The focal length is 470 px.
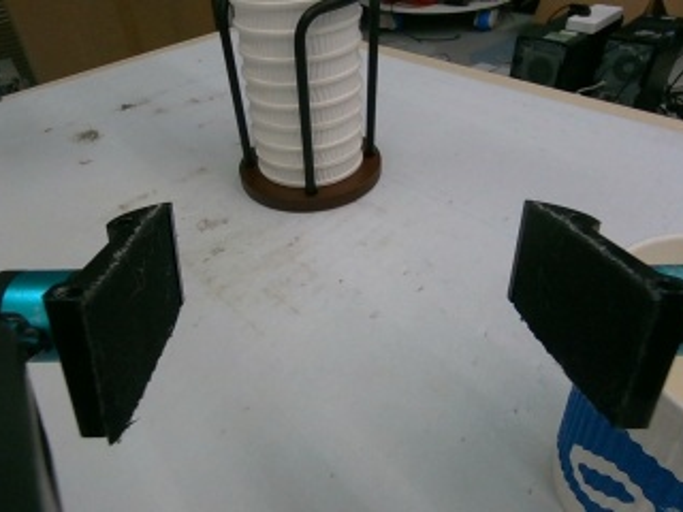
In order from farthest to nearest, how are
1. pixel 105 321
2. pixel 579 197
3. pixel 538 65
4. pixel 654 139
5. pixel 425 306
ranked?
pixel 538 65
pixel 654 139
pixel 579 197
pixel 425 306
pixel 105 321

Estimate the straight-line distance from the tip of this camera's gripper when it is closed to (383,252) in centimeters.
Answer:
17.3

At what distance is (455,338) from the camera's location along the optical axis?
0.233m

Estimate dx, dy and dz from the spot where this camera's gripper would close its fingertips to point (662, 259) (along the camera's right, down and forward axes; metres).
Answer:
(0.096, -0.005, 0.034)

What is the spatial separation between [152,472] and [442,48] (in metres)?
2.699

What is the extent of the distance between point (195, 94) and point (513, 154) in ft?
1.076

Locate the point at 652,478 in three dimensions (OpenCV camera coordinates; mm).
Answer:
(79, 57, 123)

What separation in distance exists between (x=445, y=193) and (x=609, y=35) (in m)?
1.571

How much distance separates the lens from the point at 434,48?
2527 millimetres

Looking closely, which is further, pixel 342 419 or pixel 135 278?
pixel 342 419

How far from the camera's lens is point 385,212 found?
1.034ft

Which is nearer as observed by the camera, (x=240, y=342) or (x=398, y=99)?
(x=240, y=342)

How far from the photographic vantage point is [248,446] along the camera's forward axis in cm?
19.2

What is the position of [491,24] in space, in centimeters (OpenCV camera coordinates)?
(87.2, -135.2, 275.5)

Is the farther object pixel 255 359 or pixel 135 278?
pixel 255 359

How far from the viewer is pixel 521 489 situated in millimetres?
179

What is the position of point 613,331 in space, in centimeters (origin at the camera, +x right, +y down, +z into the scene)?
(4.5, 1.2, 7.9)

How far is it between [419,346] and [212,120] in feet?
1.033

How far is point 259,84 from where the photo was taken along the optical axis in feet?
0.920

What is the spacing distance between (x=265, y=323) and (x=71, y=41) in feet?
6.269

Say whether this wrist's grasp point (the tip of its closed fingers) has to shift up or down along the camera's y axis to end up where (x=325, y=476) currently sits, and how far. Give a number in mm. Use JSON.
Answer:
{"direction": "down", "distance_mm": 81}

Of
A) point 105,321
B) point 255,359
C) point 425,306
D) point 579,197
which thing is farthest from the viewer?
point 579,197

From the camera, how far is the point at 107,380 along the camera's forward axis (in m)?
0.070

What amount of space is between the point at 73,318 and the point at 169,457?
15.0 cm

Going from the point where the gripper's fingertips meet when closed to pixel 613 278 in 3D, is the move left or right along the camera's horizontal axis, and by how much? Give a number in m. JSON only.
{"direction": "right", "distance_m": 0.044}

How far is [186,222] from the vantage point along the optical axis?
31.3 centimetres

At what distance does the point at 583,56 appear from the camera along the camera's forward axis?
149.7 cm
